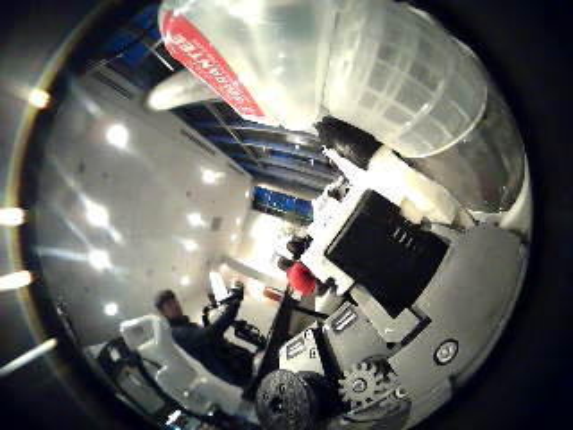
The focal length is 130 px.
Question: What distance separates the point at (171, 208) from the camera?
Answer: Looks like 287.7 centimeters.

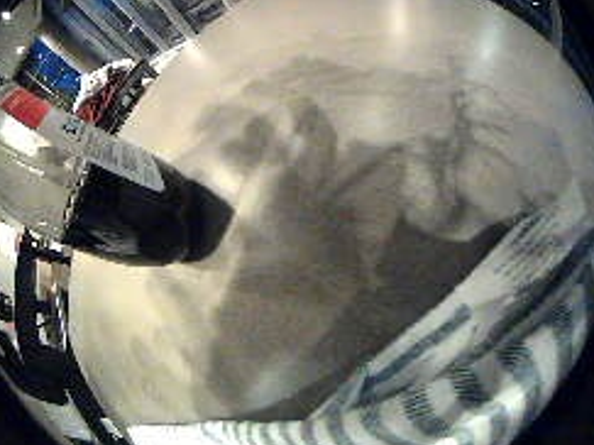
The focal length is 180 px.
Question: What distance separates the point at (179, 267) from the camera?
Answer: Looks like 9.1 centimeters.

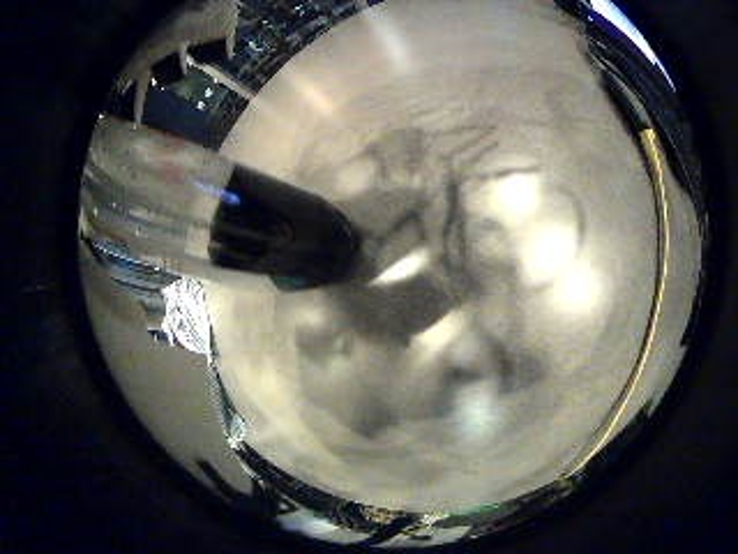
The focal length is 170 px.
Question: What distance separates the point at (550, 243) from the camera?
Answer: Looks like 6.1 centimeters.

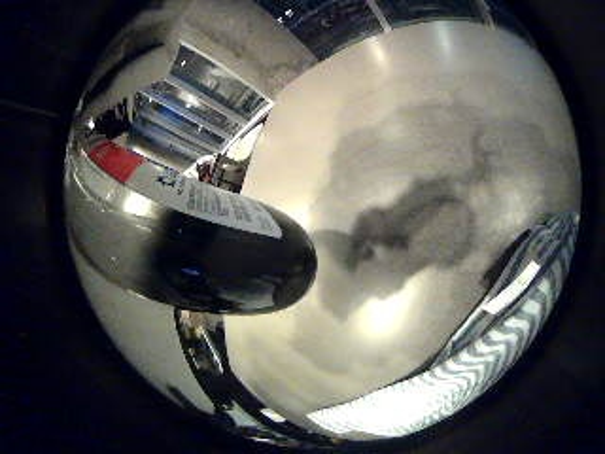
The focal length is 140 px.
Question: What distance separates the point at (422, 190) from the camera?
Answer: Looks like 10.1 centimeters.

